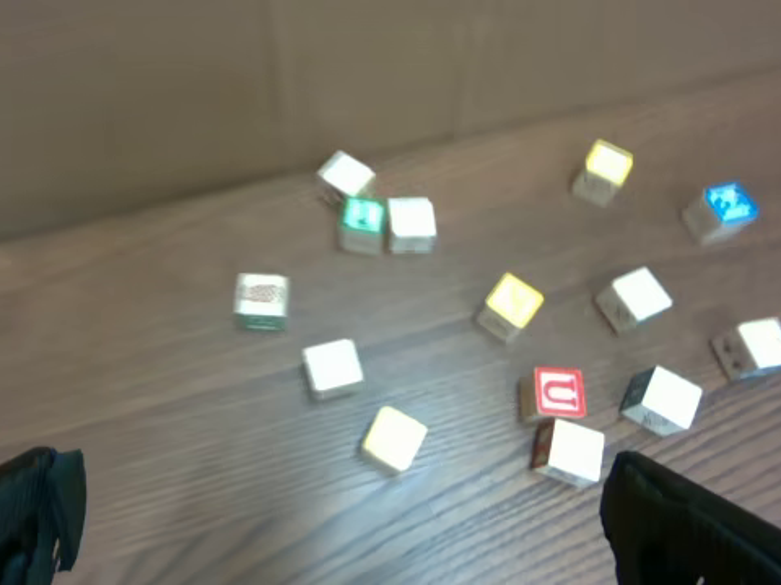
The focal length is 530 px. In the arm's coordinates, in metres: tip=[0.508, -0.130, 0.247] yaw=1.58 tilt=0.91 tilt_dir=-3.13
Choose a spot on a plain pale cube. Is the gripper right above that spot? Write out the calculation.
Plain pale cube: pixel (394, 437)
Where the gripper would land: (319, 532)
Gap right in the image ≈ 0.044 m
Gap up in the image ≈ 0.052 m
Image right, in the arm's axes = (cos(yaw), sin(yaw)) = (cos(1.58), sin(1.58)) = (-0.009, 1.000)
Image up, in the arm's axes = (-sin(yaw), cos(yaw)) = (-1.000, -0.009)
Move = gap right · image right + gap up · image up = 0.044 · (-0.009, 1.000) + 0.052 · (-1.000, -0.009) = (-0.052, 0.044) m
Target = tip + move = (0.508, -0.130) + (-0.052, 0.044) = (0.456, -0.086) m
Distance to move = √((-0.052)² + 0.044²) = 0.068 m
Lined up (within 0.02 m)? 0.068 ≥ 0.02, so no
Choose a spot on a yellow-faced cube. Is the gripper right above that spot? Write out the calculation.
Yellow-faced cube: pixel (513, 299)
Where the gripper would land: (319, 532)
Gap right in the image ≈ 0.129 m
Gap up in the image ≈ 0.145 m
Image right, in the arm's axes = (cos(yaw), sin(yaw)) = (cos(1.58), sin(1.58)) = (-0.009, 1.000)
Image up, in the arm's axes = (-sin(yaw), cos(yaw)) = (-1.000, -0.009)
Move = gap right · image right + gap up · image up = 0.129 · (-0.009, 1.000) + 0.145 · (-1.000, -0.009) = (-0.146, 0.128) m
Target = tip + move = (0.508, -0.130) + (-0.146, 0.128) = (0.362, -0.002) m
Distance to move = √((-0.146)² + 0.128²) = 0.194 m
Lined up (within 0.02 m)? 0.194 ≥ 0.02, so no
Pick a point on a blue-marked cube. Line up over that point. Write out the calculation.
Blue-marked cube: pixel (719, 213)
Where the gripper would land: (319, 532)
Gap right in the image ≈ 0.293 m
Gap up in the image ≈ 0.216 m
Image right, in the arm's axes = (cos(yaw), sin(yaw)) = (cos(1.58), sin(1.58)) = (-0.009, 1.000)
Image up, in the arm's axes = (-sin(yaw), cos(yaw)) = (-1.000, -0.009)
Move = gap right · image right + gap up · image up = 0.293 · (-0.009, 1.000) + 0.216 · (-1.000, -0.009) = (-0.219, 0.291) m
Target = tip + move = (0.508, -0.130) + (-0.219, 0.291) = (0.289, 0.161) m
Distance to move = √((-0.219)² + 0.291²) = 0.364 m
Lined up before the move (within 0.02 m)? 0.364 ≥ 0.02, so no
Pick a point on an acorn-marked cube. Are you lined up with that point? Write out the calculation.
Acorn-marked cube: pixel (661, 397)
Where the gripper would land: (319, 532)
Gap right in the image ≈ 0.214 m
Gap up in the image ≈ 0.078 m
Image right, in the arm's axes = (cos(yaw), sin(yaw)) = (cos(1.58), sin(1.58)) = (-0.009, 1.000)
Image up, in the arm's axes = (-sin(yaw), cos(yaw)) = (-1.000, -0.009)
Move = gap right · image right + gap up · image up = 0.214 · (-0.009, 1.000) + 0.078 · (-1.000, -0.009) = (-0.080, 0.213) m
Target = tip + move = (0.508, -0.130) + (-0.080, 0.213) = (0.428, 0.083) m
Distance to move = √((-0.080)² + 0.213²) = 0.228 m
Lined up (within 0.02 m)? 0.228 ≥ 0.02, so no
